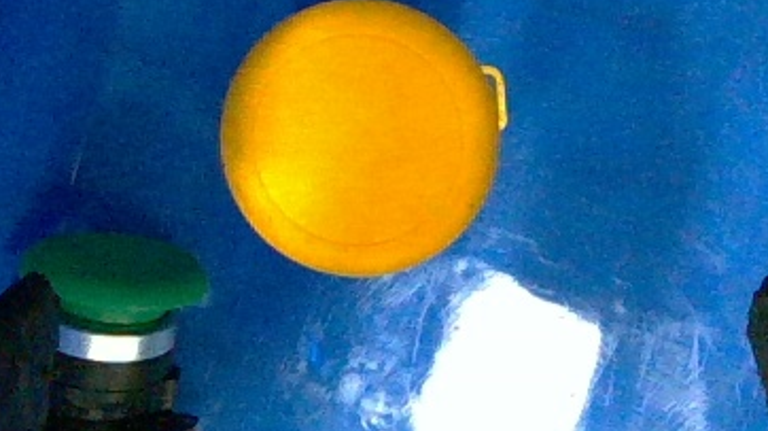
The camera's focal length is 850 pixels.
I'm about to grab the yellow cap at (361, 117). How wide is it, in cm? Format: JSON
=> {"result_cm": 3.4}
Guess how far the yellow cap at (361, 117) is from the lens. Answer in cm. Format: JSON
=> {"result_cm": 10.4}
